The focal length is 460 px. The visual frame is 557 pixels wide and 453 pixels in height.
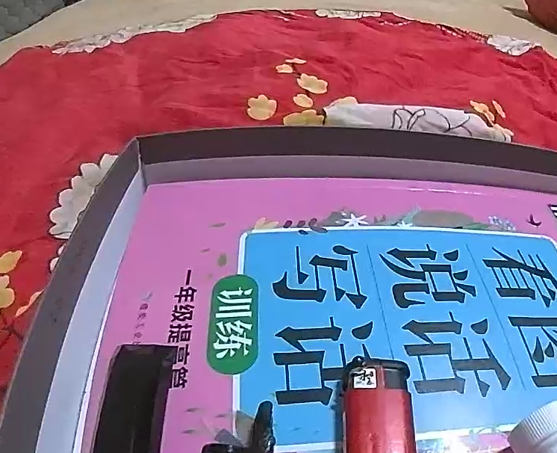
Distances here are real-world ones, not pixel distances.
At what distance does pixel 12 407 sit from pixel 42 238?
0.125 m

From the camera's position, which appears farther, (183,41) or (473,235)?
(183,41)

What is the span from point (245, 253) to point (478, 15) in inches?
33.05

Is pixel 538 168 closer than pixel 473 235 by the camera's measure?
No

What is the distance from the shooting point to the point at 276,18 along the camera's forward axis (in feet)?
1.836

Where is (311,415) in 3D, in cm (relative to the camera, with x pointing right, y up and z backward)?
(1.0, -6.2, -14.3)

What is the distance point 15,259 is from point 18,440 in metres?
0.125

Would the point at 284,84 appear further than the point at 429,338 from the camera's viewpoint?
Yes

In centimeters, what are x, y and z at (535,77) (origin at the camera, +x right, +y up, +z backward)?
(27.9, 19.5, -46.0)

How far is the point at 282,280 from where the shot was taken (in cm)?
19.7

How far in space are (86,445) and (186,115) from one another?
22.7cm

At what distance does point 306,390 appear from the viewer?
151mm

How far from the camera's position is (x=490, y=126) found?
0.330 metres

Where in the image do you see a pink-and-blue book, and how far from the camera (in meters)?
(431, 263), 0.202 meters

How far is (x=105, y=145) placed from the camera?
28.9 cm

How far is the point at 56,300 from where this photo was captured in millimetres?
163

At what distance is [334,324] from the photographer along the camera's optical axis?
0.175 meters

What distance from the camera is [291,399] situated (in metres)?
0.149
